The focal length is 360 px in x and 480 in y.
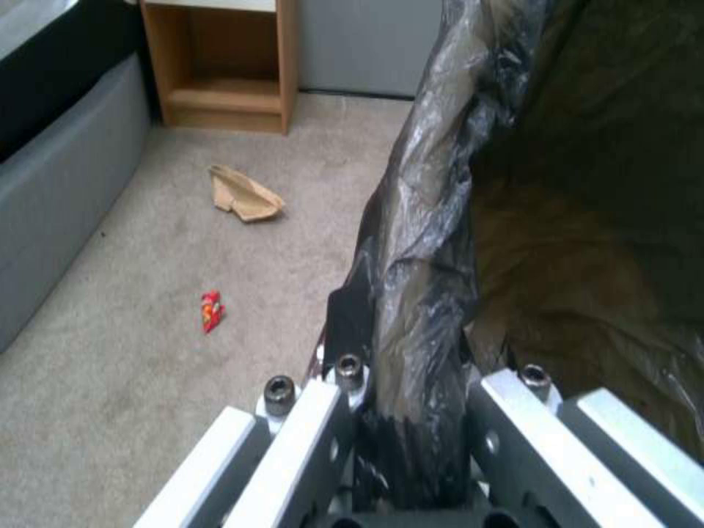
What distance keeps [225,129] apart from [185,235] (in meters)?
0.397

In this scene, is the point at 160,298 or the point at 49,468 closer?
the point at 49,468

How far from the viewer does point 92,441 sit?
49.9cm

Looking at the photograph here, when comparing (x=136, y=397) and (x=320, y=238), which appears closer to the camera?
(x=136, y=397)

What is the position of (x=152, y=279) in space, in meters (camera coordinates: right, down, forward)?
(-0.379, 0.012, 0.688)

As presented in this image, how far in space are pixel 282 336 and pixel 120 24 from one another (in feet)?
2.284

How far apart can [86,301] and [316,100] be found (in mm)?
843

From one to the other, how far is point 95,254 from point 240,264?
0.291 metres

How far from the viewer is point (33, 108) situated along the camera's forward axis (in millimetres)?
625

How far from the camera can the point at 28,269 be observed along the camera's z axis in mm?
602

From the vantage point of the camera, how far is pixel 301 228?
2.651 ft

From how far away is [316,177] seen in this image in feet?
3.091

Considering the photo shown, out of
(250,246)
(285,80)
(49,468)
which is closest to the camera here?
(49,468)

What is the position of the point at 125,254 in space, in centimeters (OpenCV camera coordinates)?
(-45.6, -2.6, 72.8)

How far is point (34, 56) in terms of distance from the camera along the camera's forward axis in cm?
61.3

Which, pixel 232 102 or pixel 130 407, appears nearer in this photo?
pixel 130 407

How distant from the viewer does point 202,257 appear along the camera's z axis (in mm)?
736

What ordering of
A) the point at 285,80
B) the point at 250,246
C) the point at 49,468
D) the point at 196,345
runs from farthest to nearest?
the point at 285,80
the point at 250,246
the point at 196,345
the point at 49,468

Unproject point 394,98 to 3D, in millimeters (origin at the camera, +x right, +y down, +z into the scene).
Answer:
(157, -462, 1284)

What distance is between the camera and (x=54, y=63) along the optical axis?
25.86 inches

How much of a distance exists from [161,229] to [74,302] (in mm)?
196

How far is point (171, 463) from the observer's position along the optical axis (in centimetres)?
49.0

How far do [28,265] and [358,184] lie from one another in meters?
0.670
